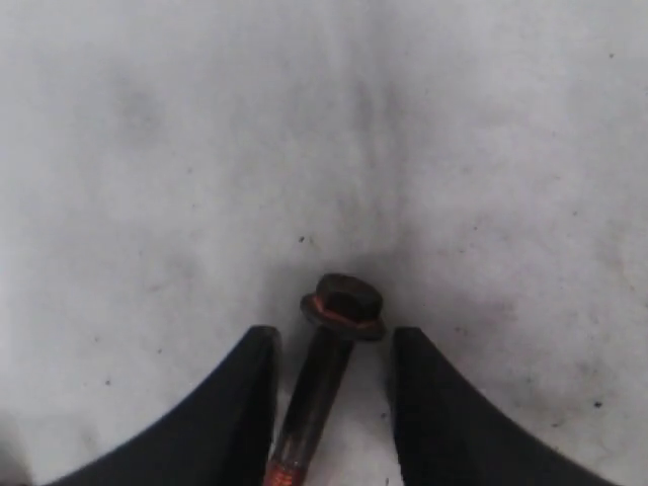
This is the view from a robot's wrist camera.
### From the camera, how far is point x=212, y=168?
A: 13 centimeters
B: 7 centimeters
A

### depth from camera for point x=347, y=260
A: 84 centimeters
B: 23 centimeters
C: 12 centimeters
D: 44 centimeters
C

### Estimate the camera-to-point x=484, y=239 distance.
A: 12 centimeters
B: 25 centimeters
A

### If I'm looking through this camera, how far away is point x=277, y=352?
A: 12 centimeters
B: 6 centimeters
A

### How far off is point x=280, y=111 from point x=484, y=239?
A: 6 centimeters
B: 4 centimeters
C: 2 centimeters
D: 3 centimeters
A

